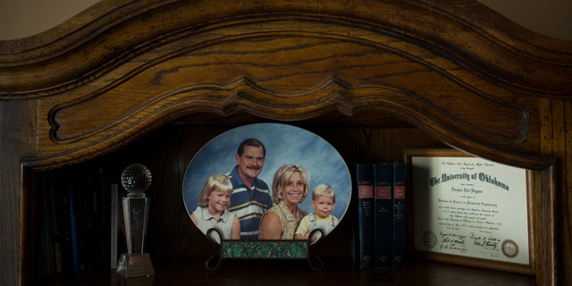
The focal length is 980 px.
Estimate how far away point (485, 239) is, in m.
2.306
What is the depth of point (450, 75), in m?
2.023
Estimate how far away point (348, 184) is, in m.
2.342
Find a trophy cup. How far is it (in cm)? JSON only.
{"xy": [135, 222], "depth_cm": 223.0}
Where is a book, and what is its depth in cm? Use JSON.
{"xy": [383, 214], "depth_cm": 229.6}
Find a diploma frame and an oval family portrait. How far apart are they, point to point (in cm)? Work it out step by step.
Diploma frame: at (470, 259), depth ≈ 232.7 cm
Oval family portrait: at (266, 184), depth ≈ 234.6 cm
Gap across the image ≈ 51.3 cm
Depth gap = 234.6 - 232.7 = 1.9 cm
Straight-line distance = sqrt(gap across the image^2 + depth gap^2) = sqrt(51.3^2 + 1.9^2) = 51.3 cm
